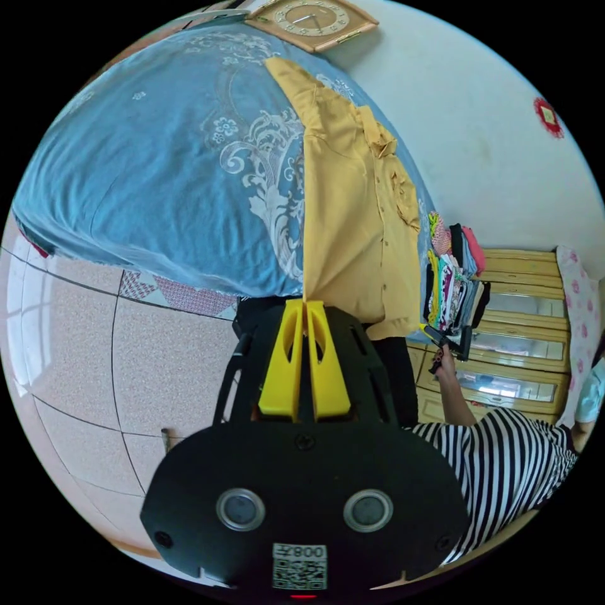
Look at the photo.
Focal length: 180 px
(1) Tell me how far into the scene the point at 210,181 sits, measured from the camera.
A) 139 mm
B) 64 mm
Solution: A) 139 mm
(2) Report the depth value at the point at 436,207.
A) 871 mm
B) 541 mm
Solution: A) 871 mm
(3) How far from the camera would you say the point at 345,331 is?
A) 50 mm
B) 95 mm
C) 13 mm
D) 26 mm
Solution: B) 95 mm
(4) Could you estimate how far the point at 281,402 is from the camera?
A) 184 mm
B) 107 mm
C) 62 mm
Solution: C) 62 mm
(5) Where along the depth axis is the point at 210,305, counting from the camera?
A) 571 mm
B) 1118 mm
C) 2188 mm
Solution: A) 571 mm
(6) How distant is the point at 345,331 from the point at 432,174?
A) 1146 mm
B) 1973 mm
Solution: A) 1146 mm
